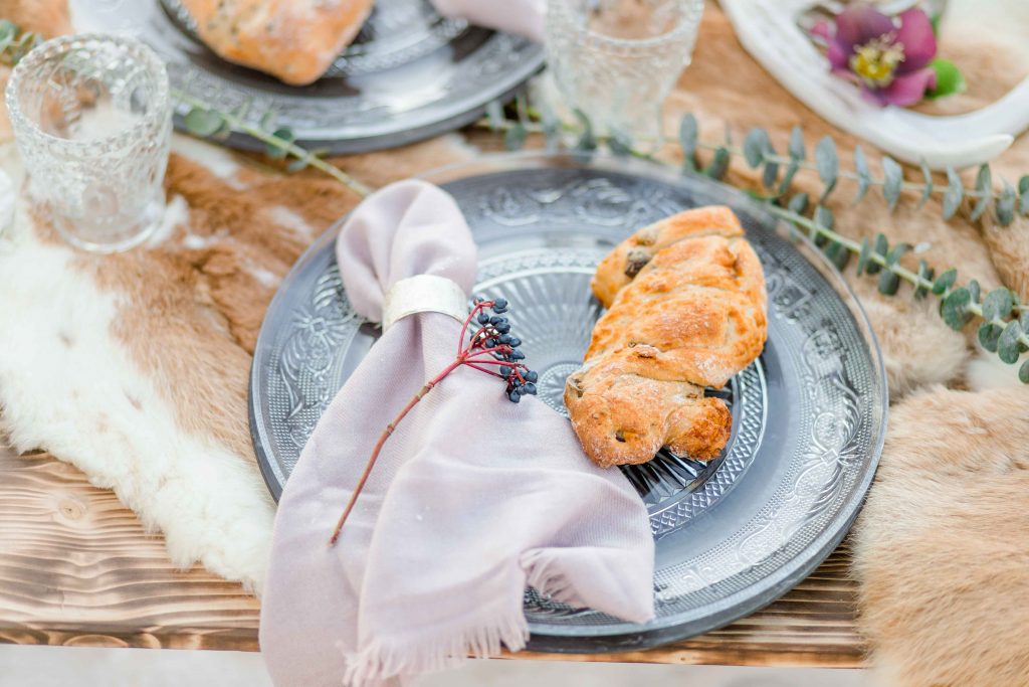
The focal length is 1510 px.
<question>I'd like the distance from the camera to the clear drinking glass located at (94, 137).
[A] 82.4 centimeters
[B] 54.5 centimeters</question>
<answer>A</answer>
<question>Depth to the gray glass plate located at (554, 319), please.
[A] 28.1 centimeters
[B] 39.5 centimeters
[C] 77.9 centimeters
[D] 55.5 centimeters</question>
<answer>C</answer>
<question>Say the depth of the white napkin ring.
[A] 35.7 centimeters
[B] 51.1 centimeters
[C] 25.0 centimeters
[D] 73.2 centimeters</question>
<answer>D</answer>
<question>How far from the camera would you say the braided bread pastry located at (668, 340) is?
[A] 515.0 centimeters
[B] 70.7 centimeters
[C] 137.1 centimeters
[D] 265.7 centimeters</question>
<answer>B</answer>
